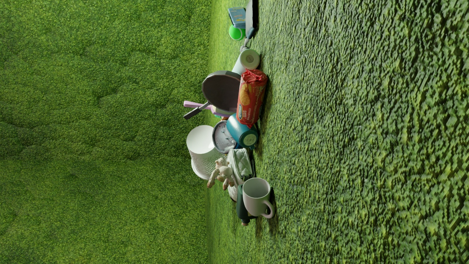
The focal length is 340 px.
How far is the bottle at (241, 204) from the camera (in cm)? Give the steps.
Edges: (238, 185), (253, 218)
Physical size ≈ 11.2 cm
Size in pixels = sqrt((253 - 238)^2 + (218 - 185)^2) = 36 px
Depth = focal length * physical size / size in pixels = 340 * 11.2 / 36 = 105.8 cm
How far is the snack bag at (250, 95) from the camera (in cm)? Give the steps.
Edges: (256, 69), (245, 124)
Physical size ≈ 16.3 cm
Size in pixels = sqrt((256 - 245)^2 + (124 - 69)^2) = 56 px
Depth = focal length * physical size / size in pixels = 340 * 16.3 / 56 = 99.0 cm
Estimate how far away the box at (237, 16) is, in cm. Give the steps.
Edges: (237, 7), (237, 28)
Physical size ≈ 7.7 cm
Size in pixels = 28 - 7 = 21 px
Depth = focal length * physical size / size in pixels = 340 * 7.7 / 21 = 124.7 cm
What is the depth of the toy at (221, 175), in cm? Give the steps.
Edges: (223, 158), (223, 189)
Physical size ≈ 10.2 cm
Size in pixels = 189 - 158 = 31 px
Depth = focal length * physical size / size in pixels = 340 * 10.2 / 31 = 111.9 cm
